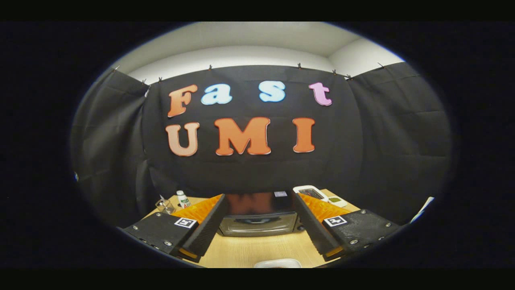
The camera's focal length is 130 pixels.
<question>Estimate depth: the spot at (303, 124).</question>
<answer>94.6 centimetres</answer>
<question>Estimate the camera's range to the small bottle @ (183, 199).</question>
<answer>54.9 centimetres</answer>
<question>Give the depth of the spot at (342, 98) relative to the camera.</question>
<answer>96.3 centimetres</answer>
<question>What's the straight distance from the small bottle @ (183, 199) over to the spot at (303, 124)?</question>
<answer>97.0 centimetres</answer>
